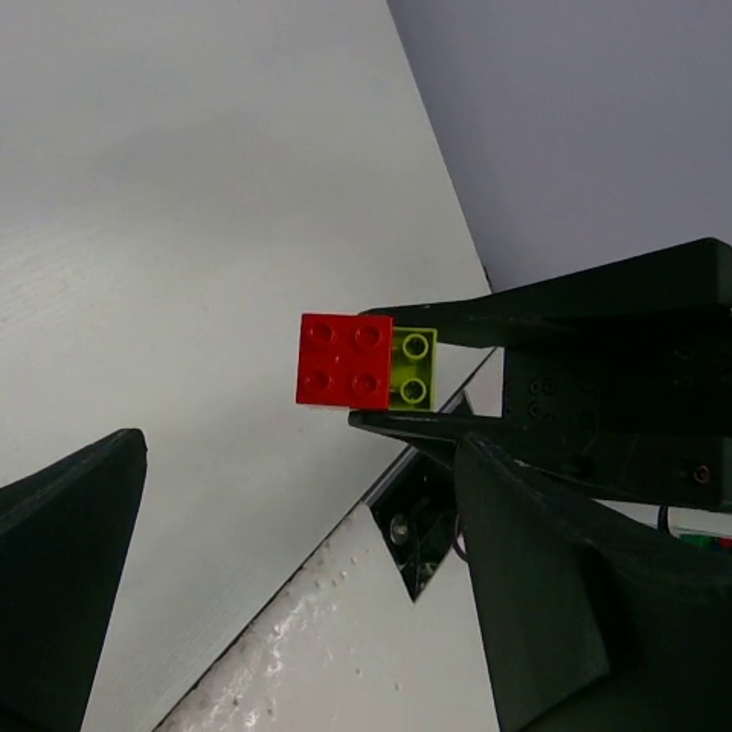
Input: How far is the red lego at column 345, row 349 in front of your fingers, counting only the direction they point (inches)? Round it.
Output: roughly 2 in
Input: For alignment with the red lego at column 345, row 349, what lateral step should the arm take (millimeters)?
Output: right 15 mm
